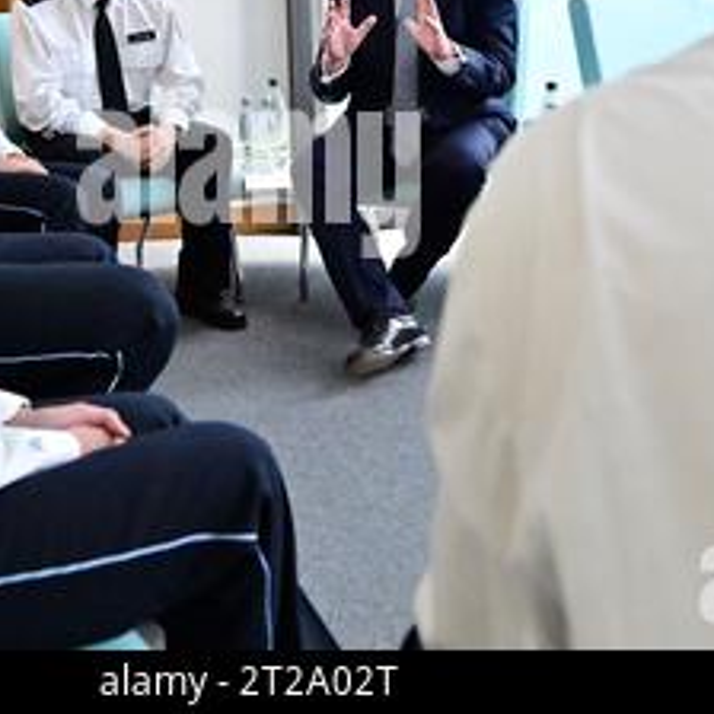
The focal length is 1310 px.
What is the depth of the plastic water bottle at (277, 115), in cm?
469.1
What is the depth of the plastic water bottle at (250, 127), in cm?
466.4
